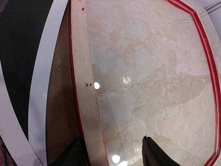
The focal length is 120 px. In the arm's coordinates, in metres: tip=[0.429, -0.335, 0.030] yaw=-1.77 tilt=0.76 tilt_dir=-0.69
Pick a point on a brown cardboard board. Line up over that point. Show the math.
Brown cardboard board: at (61, 103)
Where the gripper would land: (104, 138)
Error right in the picture ≈ -0.039 m
Error up in the picture ≈ 0.034 m
Picture right, in the arm's axes = (cos(yaw), sin(yaw)) = (cos(-1.77), sin(-1.77)) = (-0.198, -0.980)
Picture up, in the arm's axes = (-sin(yaw), cos(yaw)) = (0.980, -0.198)
Move = error right × picture right + error up × picture up = -0.039 × (-0.198, -0.980) + 0.034 × (0.980, -0.198) = (0.041, 0.031) m
Target = tip + move = (0.429, -0.335) + (0.041, 0.031) = (0.470, -0.304) m
Length of the move = √(0.041² + 0.031²) = 0.051 m
Lined up before the move (within 0.02 m)? 0.051 ≥ 0.02, so no
